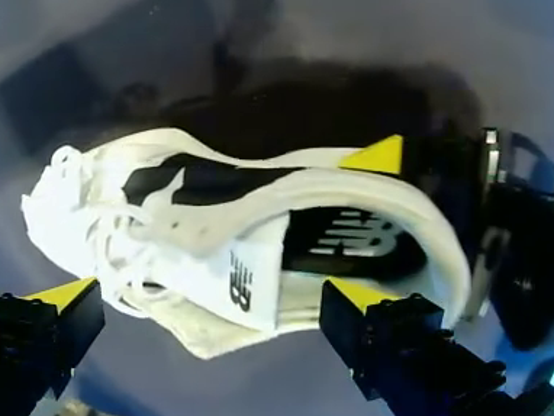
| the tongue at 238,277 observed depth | 5 inches |
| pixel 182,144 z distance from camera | 8 inches |
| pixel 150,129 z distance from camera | 8 inches |
